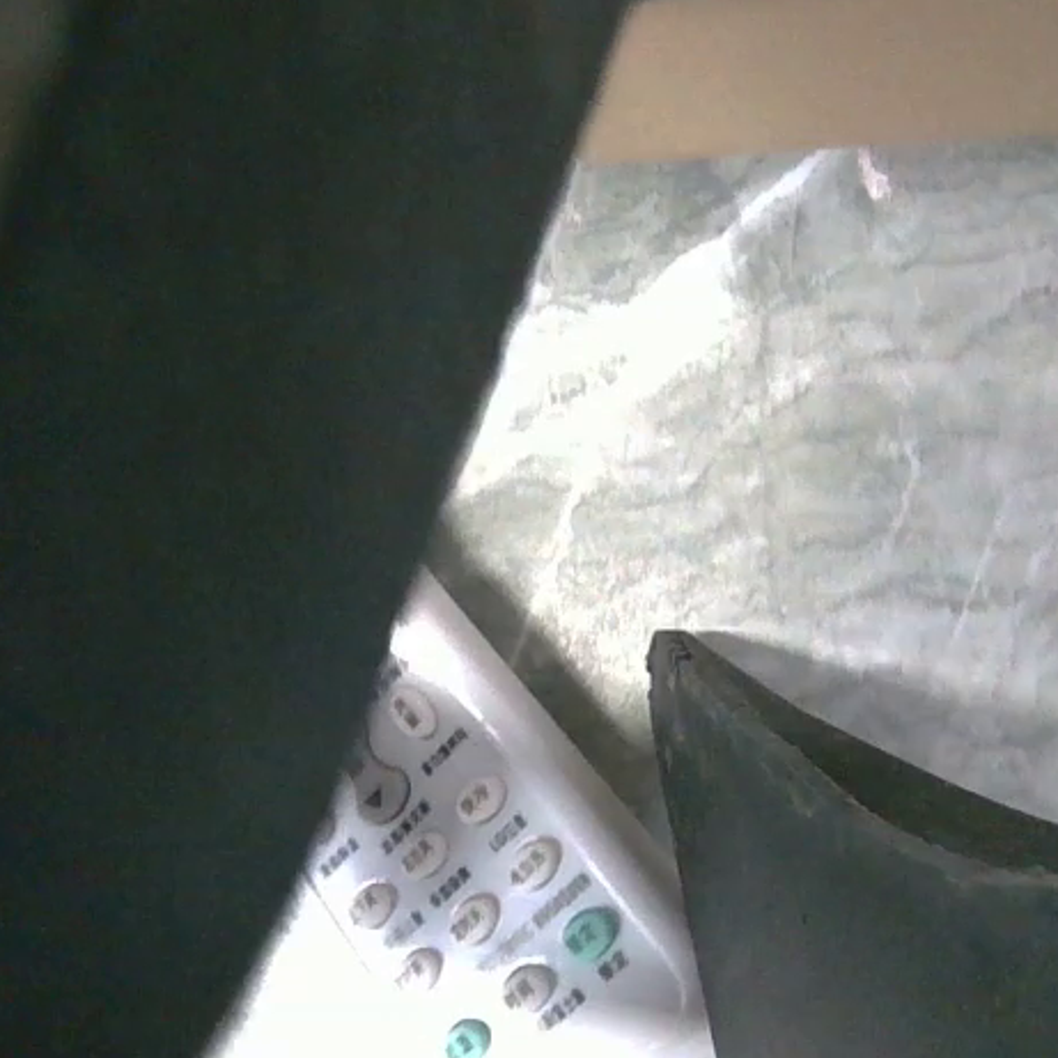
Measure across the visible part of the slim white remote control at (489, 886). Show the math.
Physical size ≈ 4.6 cm
Edges: (383, 976), (606, 788)
Size in the image = √((606 - 383)² + (976 - 788)²) = 292 px
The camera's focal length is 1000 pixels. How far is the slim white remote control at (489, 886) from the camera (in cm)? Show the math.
Depth = focal length · physical size / size in the image = 1000 · 4.6 / 292 = 15.8 cm
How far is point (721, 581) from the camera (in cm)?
15.2
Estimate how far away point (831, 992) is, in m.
0.08
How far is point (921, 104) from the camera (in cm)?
13.0
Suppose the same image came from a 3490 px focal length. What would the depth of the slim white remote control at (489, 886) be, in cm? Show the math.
Depth = focal length · physical size / size in the image = 3490 · 4.6 / 292 = 55.0 cm
